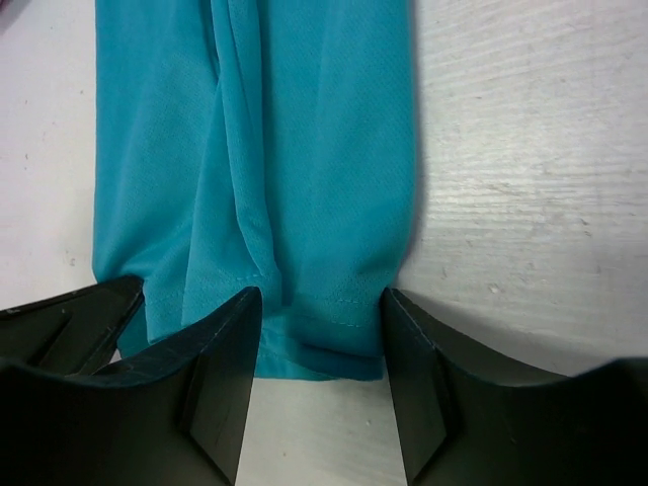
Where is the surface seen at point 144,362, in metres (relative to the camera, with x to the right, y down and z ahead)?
(-0.035, 0.024, 0.079)

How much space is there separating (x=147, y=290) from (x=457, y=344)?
6.67 inches

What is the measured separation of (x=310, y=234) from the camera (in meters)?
0.160

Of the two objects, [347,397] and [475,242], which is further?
[347,397]

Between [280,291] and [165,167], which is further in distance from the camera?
[165,167]

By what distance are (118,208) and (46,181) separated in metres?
0.190

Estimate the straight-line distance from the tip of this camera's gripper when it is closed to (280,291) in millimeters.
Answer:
21

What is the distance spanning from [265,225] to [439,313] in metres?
0.078

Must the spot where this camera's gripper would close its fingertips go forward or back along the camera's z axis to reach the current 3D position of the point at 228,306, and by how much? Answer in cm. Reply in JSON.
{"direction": "back", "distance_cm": 2.7}

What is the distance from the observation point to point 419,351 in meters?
0.088

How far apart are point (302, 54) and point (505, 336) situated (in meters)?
0.135

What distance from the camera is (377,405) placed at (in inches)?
6.07

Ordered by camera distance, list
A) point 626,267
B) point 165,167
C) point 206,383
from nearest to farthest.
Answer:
point 206,383
point 626,267
point 165,167

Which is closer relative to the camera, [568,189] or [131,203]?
[568,189]

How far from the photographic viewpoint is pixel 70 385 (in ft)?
0.134

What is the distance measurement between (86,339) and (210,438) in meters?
0.152

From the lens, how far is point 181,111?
0.650 feet

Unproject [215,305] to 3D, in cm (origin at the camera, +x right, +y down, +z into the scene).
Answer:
(-4.6, 2.7, 17.1)

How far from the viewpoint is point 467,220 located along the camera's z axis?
135 mm

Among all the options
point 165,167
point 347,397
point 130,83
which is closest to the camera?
point 347,397

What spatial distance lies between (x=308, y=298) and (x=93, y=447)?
0.356 ft

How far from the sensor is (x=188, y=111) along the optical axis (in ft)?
0.645

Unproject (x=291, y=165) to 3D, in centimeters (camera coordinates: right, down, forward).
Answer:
(-1.3, -3.2, 16.9)

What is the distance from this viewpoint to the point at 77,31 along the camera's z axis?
0.311 m

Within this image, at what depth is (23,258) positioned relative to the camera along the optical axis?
370mm

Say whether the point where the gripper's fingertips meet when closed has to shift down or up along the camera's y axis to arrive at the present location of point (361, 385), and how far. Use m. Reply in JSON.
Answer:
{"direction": "down", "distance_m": 0.039}

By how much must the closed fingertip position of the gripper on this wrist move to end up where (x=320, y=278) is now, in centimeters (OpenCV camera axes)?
(0.2, -0.4, 0.4)
